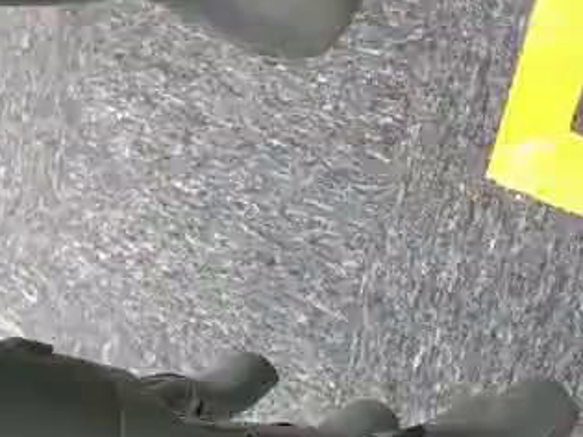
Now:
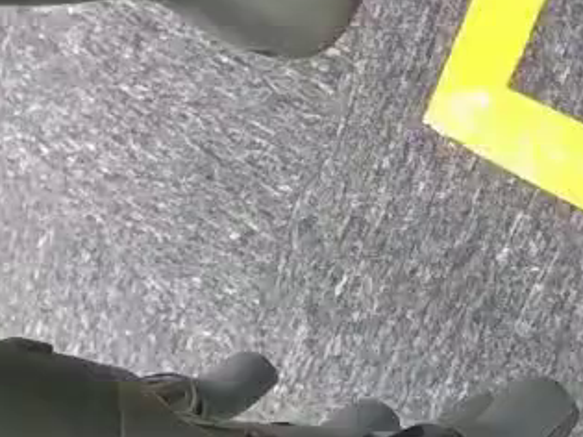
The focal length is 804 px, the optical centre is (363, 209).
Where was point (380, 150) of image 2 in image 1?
[444, 213]
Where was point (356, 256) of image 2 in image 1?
[431, 325]
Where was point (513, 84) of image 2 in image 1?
[576, 127]
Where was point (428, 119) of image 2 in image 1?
[491, 175]
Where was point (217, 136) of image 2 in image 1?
[275, 219]
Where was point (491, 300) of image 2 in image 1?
[581, 354]
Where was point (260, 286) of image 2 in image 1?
[333, 368]
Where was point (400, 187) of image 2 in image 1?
[470, 248]
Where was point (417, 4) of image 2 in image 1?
[466, 62]
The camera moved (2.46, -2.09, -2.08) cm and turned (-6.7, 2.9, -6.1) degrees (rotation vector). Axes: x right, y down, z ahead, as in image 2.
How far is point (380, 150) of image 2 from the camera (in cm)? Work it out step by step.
Same point in image 1: (444, 213)
Lens distortion: small
With the camera's turn undone = (444, 213) rotated by (6.7, -2.9, 6.1) degrees = (408, 125)
Parallax in x = 408 − 380 = 28 px
Pixels from centre = 408 − 363 = 45 px
Depth = (focal length × move right − pixels from centre × move ahead) / parallax = (804 × 2.46 − 45 × (-2.08)) / 28 = (1977.84 − (-93.6)) / 28 = 2071.44 / 28 = 74.0 cm
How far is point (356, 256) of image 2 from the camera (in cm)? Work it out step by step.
Same point in image 1: (431, 325)
Lens distortion: small
With the camera's turn undone = (431, 325) rotated by (6.7, -2.9, 6.1) degrees = (382, 234)
Parallax in x = 382 − 356 = 26 px
Pixels from centre = 382 − 363 = 19 px
Depth = (focal length × move right − pixels from centre × move ahead) / parallax = (804 × 2.46 − 19 × (-2.08)) / 26 = (1977.84 − (-39.52)) / 26 = 2017.36 / 26 = 77.6 cm
